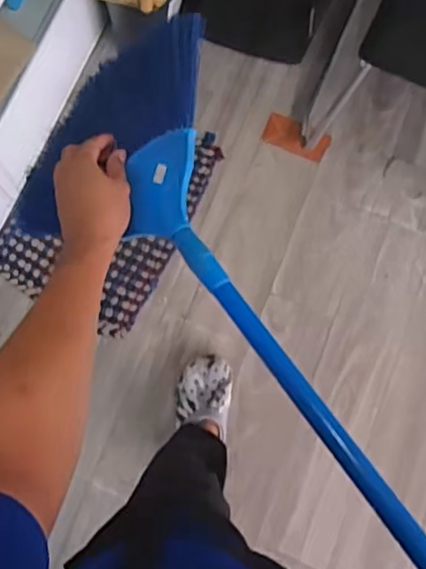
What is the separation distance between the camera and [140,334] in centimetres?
136.9

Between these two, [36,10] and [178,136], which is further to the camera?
[36,10]

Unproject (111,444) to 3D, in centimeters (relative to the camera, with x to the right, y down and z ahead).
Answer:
(-22.1, 33.7, 134.0)

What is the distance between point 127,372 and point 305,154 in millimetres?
648

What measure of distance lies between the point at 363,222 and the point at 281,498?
24.43 inches

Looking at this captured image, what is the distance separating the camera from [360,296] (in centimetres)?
142.1

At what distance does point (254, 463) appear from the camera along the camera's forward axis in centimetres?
138.2

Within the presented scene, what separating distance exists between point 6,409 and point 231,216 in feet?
3.442

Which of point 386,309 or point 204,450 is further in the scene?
point 386,309

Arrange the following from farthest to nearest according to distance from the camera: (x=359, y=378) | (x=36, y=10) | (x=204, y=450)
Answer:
(x=359, y=378)
(x=204, y=450)
(x=36, y=10)

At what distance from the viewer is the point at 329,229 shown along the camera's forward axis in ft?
4.671

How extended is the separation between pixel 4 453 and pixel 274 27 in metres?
1.231

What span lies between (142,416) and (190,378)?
142mm

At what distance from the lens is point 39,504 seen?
39.9 centimetres

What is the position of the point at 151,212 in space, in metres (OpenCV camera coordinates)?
(-0.066, -0.078, 0.641)

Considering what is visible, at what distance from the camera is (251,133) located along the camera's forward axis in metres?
1.425

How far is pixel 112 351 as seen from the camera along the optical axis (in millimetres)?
1353

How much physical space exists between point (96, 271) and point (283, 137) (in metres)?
0.990

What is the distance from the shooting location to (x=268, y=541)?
1.364m

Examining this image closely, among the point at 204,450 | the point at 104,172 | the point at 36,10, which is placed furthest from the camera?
the point at 204,450

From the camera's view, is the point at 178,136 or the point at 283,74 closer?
the point at 178,136

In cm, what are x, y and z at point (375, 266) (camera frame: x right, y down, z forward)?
(36.6, -4.7, 143.0)

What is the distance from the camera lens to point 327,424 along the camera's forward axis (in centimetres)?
53.5
